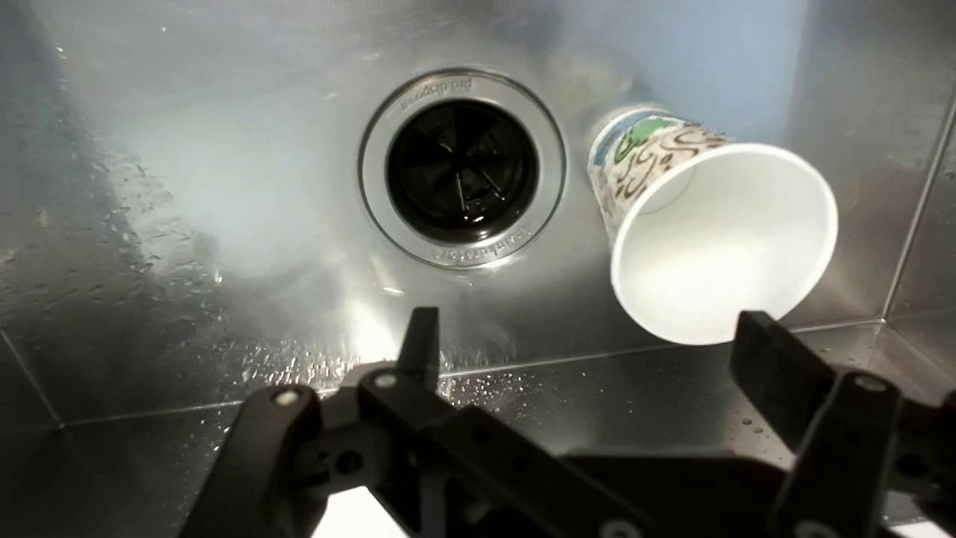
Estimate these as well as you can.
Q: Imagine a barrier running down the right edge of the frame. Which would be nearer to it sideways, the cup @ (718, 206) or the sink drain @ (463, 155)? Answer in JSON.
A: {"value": "the cup"}
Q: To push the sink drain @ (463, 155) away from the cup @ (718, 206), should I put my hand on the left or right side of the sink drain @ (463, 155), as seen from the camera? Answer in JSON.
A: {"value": "right"}
